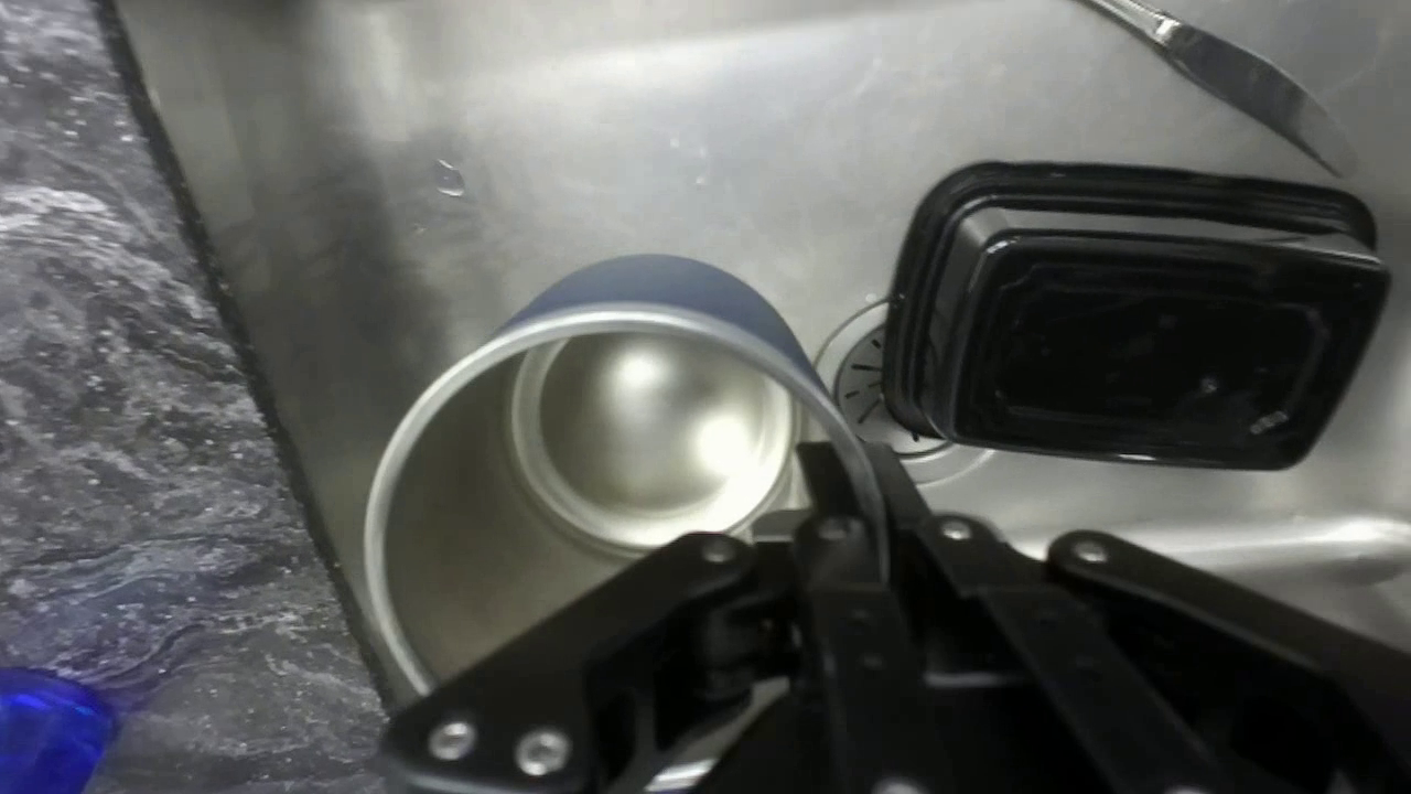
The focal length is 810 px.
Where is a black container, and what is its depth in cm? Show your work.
Pixel: (1141, 330)
Edges: (1123, 461), (1150, 169)
Apparent span = sqrt((1150 - 1123)**2 + (461 - 169)**2) = 293 px
Physical span ~ 13.6 cm
Depth = focal length * physical span / apparent span = 810 * 13.6 / 293 = 37.6 cm
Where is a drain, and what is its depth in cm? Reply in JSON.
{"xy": [859, 385], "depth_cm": 43.1}
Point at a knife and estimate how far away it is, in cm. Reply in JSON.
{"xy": [1246, 88], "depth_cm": 35.6}
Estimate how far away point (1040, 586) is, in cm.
10.6
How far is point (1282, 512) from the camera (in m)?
0.463
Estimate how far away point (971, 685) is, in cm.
9.7
